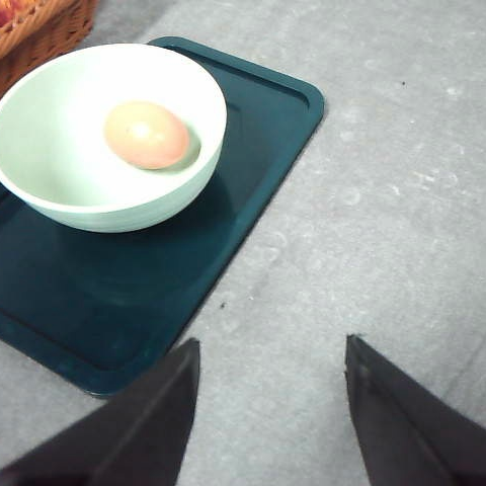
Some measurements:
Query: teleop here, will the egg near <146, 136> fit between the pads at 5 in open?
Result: Yes
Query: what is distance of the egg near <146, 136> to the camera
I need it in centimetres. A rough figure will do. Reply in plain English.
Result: Measured from the camera, the egg near <146, 136> is 28 cm away.
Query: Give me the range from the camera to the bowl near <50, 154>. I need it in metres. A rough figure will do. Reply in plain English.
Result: Along the camera's viewing axis, the bowl near <50, 154> is 0.28 m out.
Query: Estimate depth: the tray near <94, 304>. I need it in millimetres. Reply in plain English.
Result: The distance between the lens and the tray near <94, 304> is 267 mm.
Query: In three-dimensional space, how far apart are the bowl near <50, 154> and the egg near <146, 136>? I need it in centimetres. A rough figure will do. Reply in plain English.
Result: A string stretched from the bowl near <50, 154> to the egg near <146, 136> would measure 6 cm.
